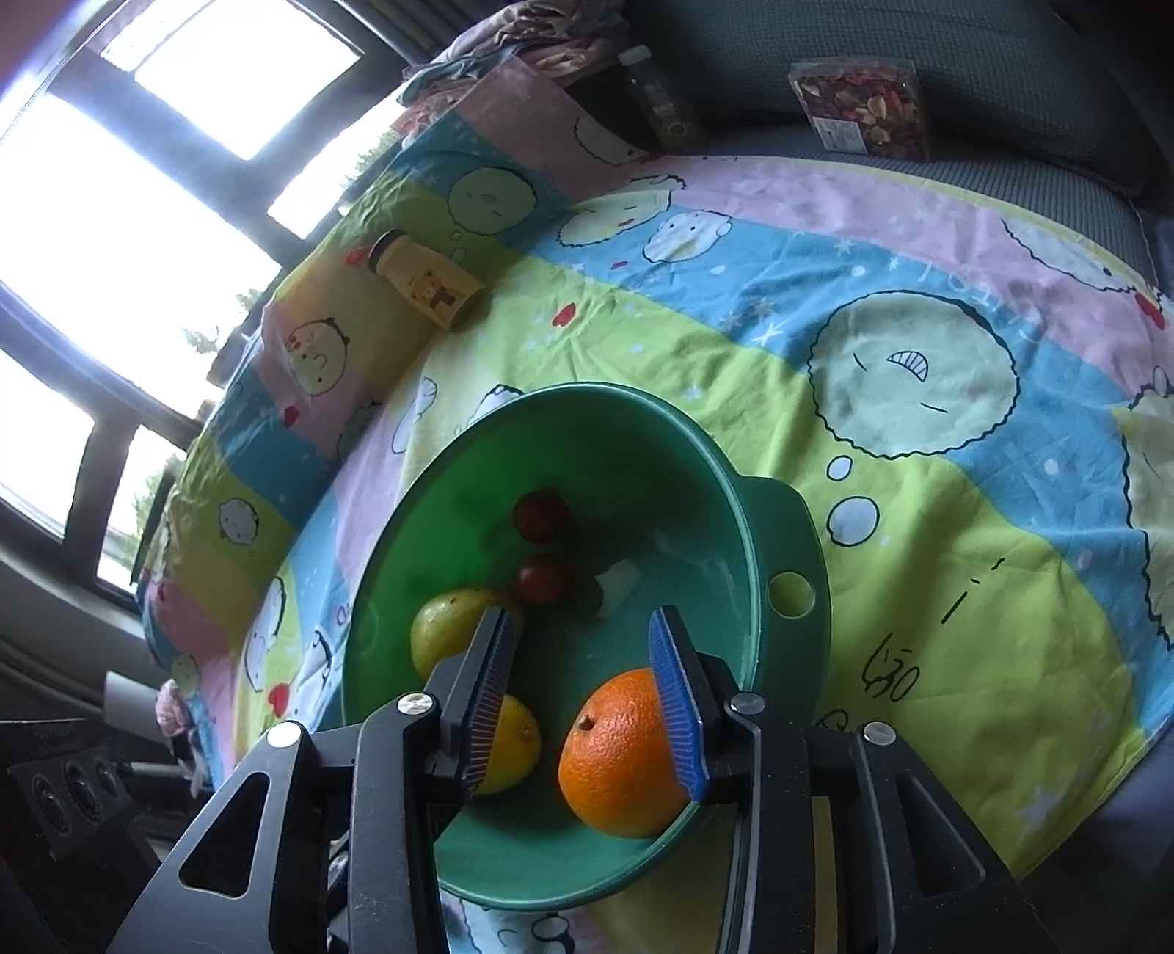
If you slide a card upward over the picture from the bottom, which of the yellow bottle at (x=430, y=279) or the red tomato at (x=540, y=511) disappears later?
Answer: the yellow bottle
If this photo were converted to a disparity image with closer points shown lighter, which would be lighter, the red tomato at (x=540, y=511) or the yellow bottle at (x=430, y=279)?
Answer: the red tomato
